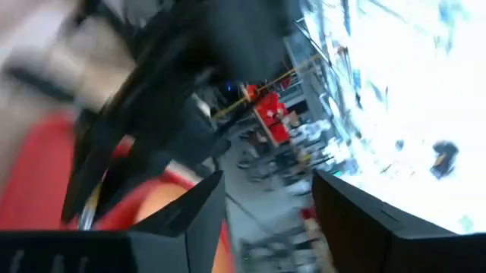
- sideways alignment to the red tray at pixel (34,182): 23 cm left
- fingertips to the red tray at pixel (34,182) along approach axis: 13 cm
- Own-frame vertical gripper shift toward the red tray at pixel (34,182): down
